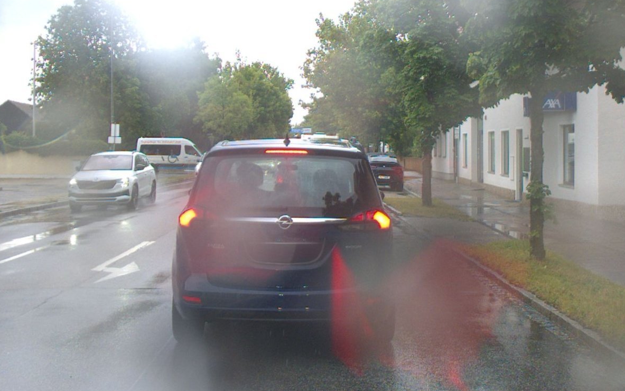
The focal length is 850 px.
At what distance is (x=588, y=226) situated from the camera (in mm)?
18253

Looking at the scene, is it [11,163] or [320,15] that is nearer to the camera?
[11,163]

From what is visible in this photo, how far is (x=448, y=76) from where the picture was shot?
978 inches

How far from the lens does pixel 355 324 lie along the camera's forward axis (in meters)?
6.32

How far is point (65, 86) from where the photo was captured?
2058 inches

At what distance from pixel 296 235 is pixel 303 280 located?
0.32 metres

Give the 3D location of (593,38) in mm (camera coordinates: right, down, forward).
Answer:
(3626, -1923, 10839)

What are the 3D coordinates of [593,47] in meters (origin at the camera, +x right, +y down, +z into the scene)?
(3.60, -1.80, 10.77)

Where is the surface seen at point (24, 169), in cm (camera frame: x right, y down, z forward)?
(-1533, -134, 4585)

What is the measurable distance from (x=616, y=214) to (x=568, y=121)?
12.0 ft

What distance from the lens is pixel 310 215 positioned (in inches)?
246

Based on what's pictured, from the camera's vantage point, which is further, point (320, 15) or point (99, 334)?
point (320, 15)

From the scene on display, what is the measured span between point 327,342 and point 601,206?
15.6 m

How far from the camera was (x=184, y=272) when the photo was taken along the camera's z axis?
630cm

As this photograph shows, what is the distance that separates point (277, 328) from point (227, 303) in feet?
1.32

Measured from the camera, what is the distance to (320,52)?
54.0 m

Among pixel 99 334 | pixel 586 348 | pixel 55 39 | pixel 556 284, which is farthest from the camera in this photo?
pixel 55 39

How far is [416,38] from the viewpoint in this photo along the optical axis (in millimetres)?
22579

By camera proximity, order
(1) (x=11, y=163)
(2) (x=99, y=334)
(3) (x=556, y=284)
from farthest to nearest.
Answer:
(1) (x=11, y=163) > (3) (x=556, y=284) > (2) (x=99, y=334)

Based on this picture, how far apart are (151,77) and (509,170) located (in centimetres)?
2644

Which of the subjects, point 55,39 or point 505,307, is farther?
point 55,39

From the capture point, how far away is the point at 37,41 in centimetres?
5177

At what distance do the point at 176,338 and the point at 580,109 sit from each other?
17.7 meters
